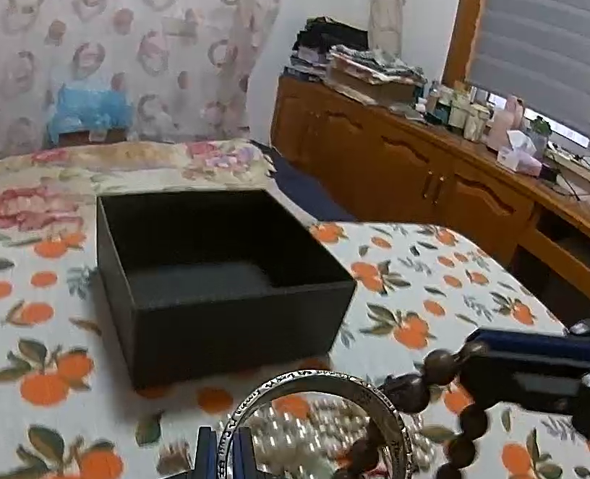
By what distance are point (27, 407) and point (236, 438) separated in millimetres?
146

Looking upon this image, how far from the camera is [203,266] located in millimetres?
332

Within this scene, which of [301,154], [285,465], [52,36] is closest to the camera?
[285,465]

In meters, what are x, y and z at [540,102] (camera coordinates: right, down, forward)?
(1.057, -0.628, 1.642)

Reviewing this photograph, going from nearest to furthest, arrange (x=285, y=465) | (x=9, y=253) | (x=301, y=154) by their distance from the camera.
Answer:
(x=285, y=465), (x=9, y=253), (x=301, y=154)

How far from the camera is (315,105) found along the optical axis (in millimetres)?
2145

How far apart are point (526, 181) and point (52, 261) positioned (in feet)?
4.647

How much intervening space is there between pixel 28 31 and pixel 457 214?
190.0cm

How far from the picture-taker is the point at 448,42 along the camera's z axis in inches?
75.67

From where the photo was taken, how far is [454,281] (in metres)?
0.423

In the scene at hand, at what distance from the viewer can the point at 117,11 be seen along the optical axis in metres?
1.755

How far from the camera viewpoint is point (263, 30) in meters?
2.141

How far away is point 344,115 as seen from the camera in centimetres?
197.7

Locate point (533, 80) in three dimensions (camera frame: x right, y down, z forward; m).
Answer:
(1.045, -0.732, 1.653)

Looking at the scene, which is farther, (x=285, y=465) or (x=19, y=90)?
(x=19, y=90)

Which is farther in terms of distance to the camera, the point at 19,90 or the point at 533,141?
the point at 19,90

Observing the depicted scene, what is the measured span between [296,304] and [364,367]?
0.249ft

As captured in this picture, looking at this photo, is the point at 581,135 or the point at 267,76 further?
the point at 267,76

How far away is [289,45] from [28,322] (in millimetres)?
2340

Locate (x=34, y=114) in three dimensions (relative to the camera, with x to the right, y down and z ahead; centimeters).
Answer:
(-115.6, -63.9, 175.2)

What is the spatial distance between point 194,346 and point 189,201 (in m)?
0.130

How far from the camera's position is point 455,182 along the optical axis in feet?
4.963

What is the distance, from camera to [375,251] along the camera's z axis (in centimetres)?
42.9
